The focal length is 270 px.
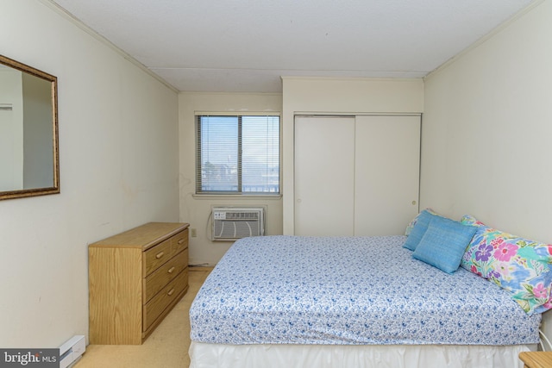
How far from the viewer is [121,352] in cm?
196

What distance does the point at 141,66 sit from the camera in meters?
2.73

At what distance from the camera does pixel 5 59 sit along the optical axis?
1400mm

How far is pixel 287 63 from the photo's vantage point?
267 cm

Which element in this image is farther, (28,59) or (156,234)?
(156,234)

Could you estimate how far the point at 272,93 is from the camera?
146 inches

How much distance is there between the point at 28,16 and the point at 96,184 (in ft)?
3.72

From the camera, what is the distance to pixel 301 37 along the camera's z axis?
2.12 m

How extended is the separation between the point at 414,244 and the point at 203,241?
2.68 m

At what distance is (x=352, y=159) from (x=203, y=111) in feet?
6.93

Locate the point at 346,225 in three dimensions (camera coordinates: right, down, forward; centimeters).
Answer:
(86, 51, 329)

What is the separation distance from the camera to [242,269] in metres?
1.94

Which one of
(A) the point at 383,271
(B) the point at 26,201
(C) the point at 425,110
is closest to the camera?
(B) the point at 26,201

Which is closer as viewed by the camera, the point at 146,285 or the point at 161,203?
the point at 146,285

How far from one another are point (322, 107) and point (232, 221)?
6.19 feet

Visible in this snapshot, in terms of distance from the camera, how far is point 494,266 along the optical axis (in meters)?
1.65

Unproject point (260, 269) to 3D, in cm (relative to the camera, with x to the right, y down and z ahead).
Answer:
(-11, 62, 194)

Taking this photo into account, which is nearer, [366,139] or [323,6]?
[323,6]

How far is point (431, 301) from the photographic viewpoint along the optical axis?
1.51 meters

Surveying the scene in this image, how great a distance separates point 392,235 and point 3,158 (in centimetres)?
333

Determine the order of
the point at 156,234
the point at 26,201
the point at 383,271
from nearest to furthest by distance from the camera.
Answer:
1. the point at 26,201
2. the point at 383,271
3. the point at 156,234

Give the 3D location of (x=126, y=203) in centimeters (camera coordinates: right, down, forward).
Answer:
(-140, 19, 251)

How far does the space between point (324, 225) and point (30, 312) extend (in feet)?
8.77
